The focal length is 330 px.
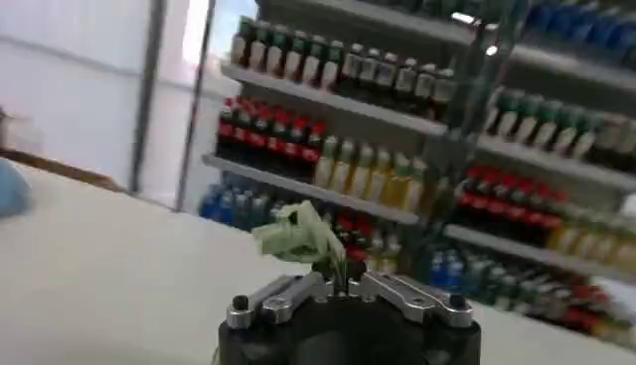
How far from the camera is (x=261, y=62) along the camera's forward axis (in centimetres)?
127.3

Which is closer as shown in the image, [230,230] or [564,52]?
[230,230]

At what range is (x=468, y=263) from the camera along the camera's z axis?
1.355 meters

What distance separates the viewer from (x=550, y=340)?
1.769 ft

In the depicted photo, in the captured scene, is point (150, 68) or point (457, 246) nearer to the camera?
point (457, 246)

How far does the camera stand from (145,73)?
74.39 inches

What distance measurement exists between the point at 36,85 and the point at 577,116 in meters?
2.777

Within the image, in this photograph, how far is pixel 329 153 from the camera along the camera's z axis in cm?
128.8

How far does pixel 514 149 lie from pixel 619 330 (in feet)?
2.829

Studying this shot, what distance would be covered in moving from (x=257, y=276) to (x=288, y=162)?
86.6 centimetres

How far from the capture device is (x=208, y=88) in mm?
1788

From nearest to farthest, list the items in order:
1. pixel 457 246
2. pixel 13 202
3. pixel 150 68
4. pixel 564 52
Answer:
pixel 13 202
pixel 564 52
pixel 457 246
pixel 150 68

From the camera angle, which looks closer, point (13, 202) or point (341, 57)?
point (13, 202)

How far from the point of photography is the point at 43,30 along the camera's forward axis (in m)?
1.875

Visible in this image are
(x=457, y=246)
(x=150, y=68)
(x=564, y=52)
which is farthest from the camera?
(x=150, y=68)

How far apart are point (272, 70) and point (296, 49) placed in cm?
12.2

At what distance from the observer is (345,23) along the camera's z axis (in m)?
1.411

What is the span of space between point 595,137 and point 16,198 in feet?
5.483

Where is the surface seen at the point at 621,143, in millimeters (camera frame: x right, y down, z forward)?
(1126, -162, 1212)

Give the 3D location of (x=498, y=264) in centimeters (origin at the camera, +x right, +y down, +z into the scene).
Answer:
(79.0, 34.2, 143.5)

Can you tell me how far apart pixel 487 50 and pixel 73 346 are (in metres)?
1.288

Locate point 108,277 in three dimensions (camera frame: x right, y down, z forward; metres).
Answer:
(-0.261, 0.113, 0.404)

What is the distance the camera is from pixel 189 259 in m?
0.488
